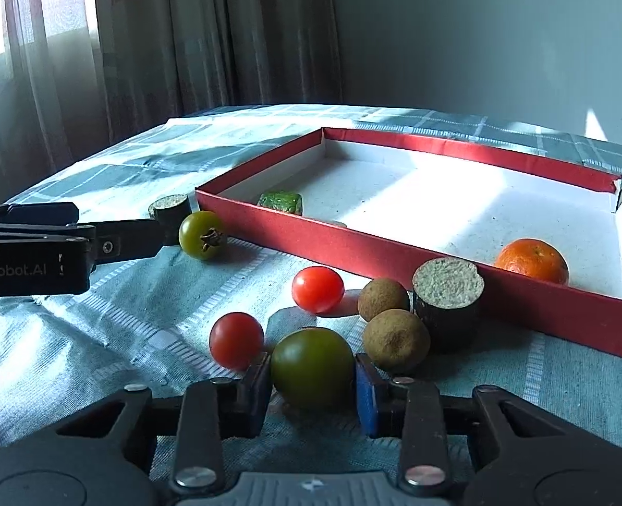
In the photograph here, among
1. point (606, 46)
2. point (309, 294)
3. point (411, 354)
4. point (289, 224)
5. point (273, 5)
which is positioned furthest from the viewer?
point (273, 5)

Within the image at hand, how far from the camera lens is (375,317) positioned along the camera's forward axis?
0.578 feet

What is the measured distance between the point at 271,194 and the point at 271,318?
0.321ft

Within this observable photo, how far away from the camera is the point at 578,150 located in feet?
1.402

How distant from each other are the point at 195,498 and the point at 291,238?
0.204 metres

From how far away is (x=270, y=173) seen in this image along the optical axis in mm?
359

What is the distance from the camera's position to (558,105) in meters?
0.856

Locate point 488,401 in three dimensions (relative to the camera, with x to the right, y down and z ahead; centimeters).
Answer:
(4.1, 3.4, 7.9)

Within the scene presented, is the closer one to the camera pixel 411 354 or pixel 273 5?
pixel 411 354

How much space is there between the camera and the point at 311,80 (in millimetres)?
1291

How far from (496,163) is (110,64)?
36.34 inches

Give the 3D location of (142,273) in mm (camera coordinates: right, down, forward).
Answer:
(-120, 13, 259)

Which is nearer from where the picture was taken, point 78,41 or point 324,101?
point 78,41

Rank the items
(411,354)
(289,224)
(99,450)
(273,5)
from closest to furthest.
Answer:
(99,450), (411,354), (289,224), (273,5)

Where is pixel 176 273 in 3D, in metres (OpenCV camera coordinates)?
(-0.092, 0.013, 0.258)

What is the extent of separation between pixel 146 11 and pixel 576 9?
1135 millimetres

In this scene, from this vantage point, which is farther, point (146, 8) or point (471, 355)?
point (146, 8)

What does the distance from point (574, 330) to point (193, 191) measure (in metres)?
0.348

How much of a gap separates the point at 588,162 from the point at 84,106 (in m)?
1.063

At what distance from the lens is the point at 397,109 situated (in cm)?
62.6

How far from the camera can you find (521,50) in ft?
2.823

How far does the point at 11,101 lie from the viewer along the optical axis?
2.284ft

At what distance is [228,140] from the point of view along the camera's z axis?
53.8 centimetres
